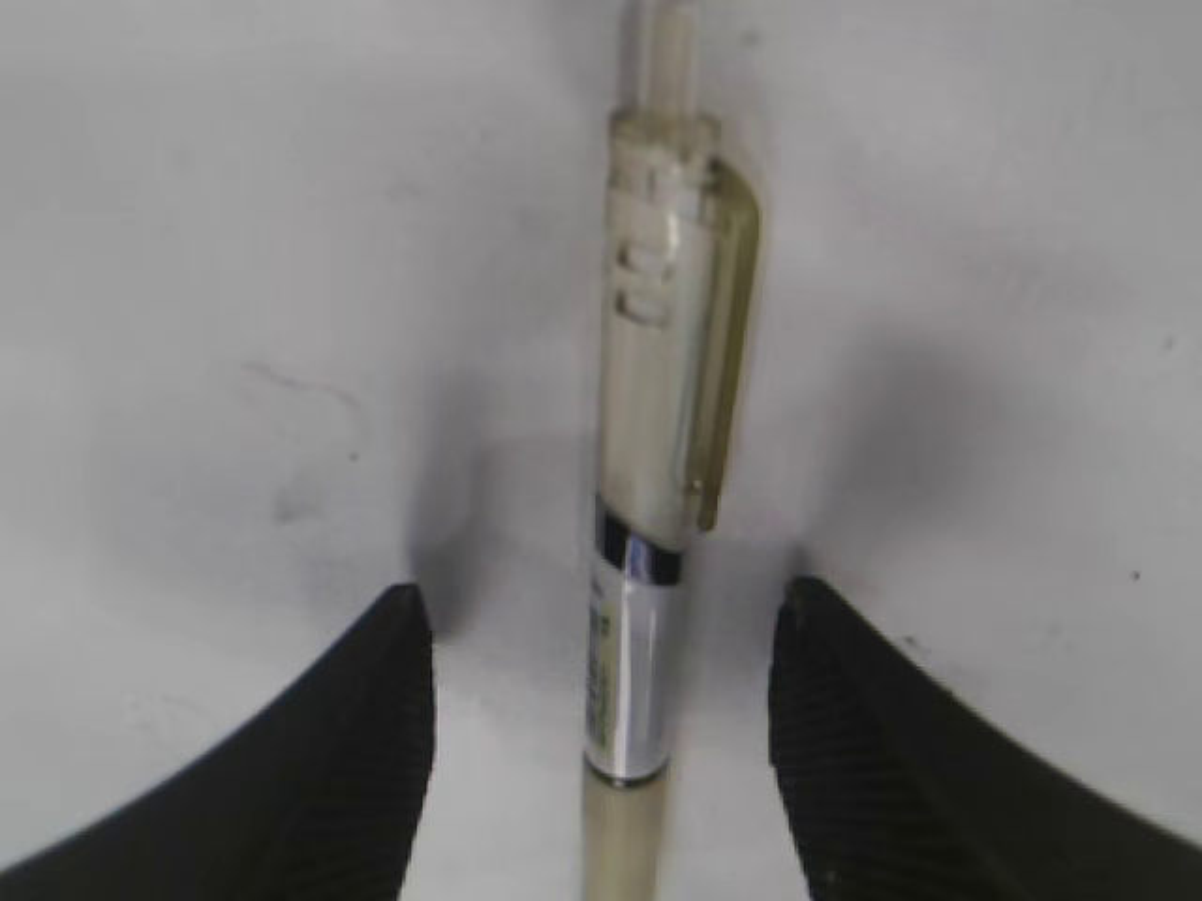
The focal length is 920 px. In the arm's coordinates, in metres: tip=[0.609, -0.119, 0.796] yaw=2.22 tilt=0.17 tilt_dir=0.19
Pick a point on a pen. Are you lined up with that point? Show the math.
Pen: pixel (682, 207)
Spot straight below the gripper: (595, 608)
Error right in the image ≈ 0.008 m
Error up in the image ≈ 0.055 m
Image right, in the arm's axes = (cos(yaw), sin(yaw)) = (cos(2.22), sin(2.22)) = (-0.605, 0.797)
Image up, in the arm's axes = (-sin(yaw), cos(yaw)) = (-0.797, -0.605)
Move = error right × image right + error up × image up = 0.008 × (-0.605, 0.797) + 0.055 × (-0.797, -0.605) = (-0.049, -0.027) m
Target = tip + move = (0.609, -0.119) + (-0.049, -0.027) = (0.560, -0.146) m
Distance to move = √((-0.049)² + (-0.027)²) = 0.056 m
Lined up (within 0.02 m)? 0.056 ≥ 0.02, so no
